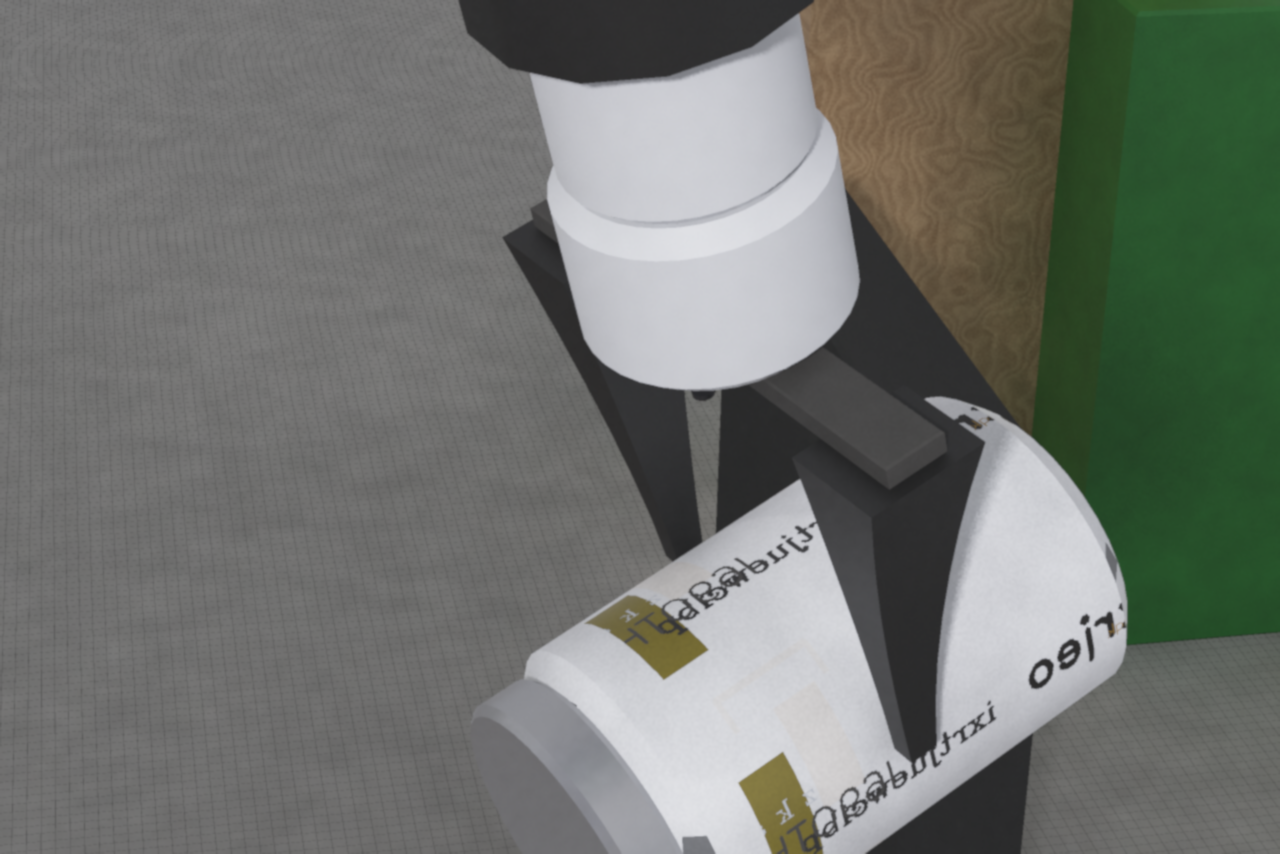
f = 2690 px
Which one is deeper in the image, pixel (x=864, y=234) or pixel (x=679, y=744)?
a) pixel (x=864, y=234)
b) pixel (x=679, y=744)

a

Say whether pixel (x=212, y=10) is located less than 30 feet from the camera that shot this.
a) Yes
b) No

a

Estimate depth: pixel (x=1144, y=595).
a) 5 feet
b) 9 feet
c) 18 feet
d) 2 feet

b

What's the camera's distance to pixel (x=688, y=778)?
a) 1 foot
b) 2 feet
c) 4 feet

b

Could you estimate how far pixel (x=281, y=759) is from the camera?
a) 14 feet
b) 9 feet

b

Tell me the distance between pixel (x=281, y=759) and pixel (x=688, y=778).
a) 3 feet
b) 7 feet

b

